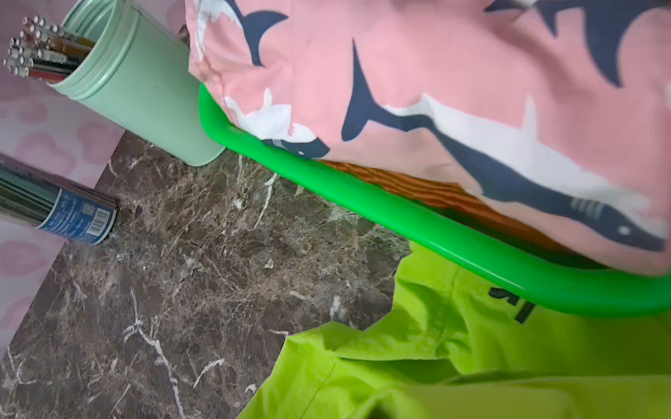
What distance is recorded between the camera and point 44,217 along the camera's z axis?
0.495 m

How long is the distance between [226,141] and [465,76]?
21.0 centimetres

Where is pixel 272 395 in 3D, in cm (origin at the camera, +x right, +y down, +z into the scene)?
(-4.7, 13.3, 31.2)

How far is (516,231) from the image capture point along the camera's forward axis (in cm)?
19.4

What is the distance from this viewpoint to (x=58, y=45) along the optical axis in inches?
14.13

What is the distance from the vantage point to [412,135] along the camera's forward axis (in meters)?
0.188

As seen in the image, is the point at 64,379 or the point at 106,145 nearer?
the point at 64,379

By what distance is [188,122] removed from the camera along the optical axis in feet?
1.438

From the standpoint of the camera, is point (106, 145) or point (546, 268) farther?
point (106, 145)

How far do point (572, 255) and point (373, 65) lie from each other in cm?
11.8

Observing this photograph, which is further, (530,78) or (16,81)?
(16,81)

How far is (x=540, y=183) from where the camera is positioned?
14.8 centimetres

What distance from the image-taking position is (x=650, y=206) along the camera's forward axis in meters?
0.127

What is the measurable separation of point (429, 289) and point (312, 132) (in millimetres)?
131

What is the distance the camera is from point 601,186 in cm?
13.4

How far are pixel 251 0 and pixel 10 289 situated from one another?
614mm

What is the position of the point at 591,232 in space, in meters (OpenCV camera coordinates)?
(0.094, 0.008, 0.145)
